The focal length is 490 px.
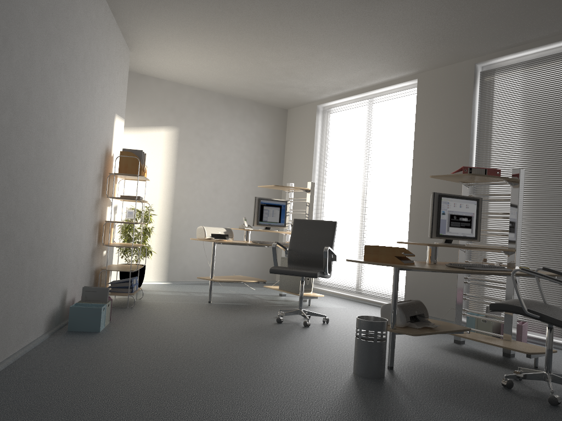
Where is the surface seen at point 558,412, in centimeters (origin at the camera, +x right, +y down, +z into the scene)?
(157, 114, 275)

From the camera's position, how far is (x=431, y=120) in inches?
232

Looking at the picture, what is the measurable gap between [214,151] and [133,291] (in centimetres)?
308

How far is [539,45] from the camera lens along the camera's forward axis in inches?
192

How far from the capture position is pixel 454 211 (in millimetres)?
4008

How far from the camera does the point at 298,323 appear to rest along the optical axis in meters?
4.84

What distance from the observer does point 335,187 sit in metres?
7.38

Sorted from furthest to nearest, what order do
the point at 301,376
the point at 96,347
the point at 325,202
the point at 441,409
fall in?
the point at 325,202 → the point at 96,347 → the point at 301,376 → the point at 441,409

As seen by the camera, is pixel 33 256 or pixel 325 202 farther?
pixel 325 202

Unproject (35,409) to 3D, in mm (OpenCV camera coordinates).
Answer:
(-1148, 932, 2275)

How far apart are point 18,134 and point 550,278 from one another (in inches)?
128

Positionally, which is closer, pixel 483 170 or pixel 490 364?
pixel 490 364

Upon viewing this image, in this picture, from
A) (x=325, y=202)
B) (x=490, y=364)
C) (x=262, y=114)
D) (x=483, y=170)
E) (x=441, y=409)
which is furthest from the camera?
(x=262, y=114)

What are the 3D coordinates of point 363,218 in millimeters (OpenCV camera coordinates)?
(1146, 119, 6798)

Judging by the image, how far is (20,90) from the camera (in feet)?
9.29

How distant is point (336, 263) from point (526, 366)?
3.62m

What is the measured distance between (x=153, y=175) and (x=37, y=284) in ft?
12.6

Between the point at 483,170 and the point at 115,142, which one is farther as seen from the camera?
the point at 115,142

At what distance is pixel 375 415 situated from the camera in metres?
2.51

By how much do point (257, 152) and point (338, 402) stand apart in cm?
582

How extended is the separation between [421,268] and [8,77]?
2730 millimetres

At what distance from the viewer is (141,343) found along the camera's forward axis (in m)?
3.61

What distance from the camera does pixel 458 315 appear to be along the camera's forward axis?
14.5ft
